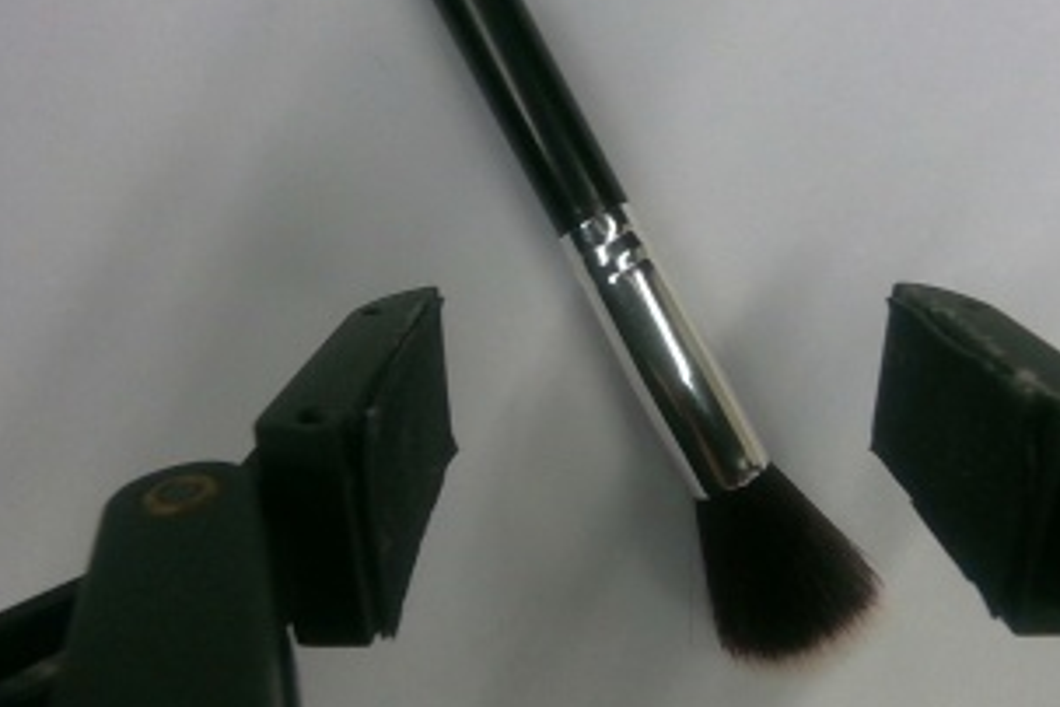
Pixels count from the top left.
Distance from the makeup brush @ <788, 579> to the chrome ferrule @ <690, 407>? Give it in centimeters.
About 3.0cm apart.
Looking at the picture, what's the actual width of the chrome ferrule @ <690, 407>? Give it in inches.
I'd say 0.5in.
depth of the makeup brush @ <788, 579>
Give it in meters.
Roughly 0.116m from the viewpoint.
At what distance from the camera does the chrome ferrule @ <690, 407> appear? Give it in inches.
The chrome ferrule @ <690, 407> sits about 4.6in away.
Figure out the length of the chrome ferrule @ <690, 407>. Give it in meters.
About 0.046m, I think.
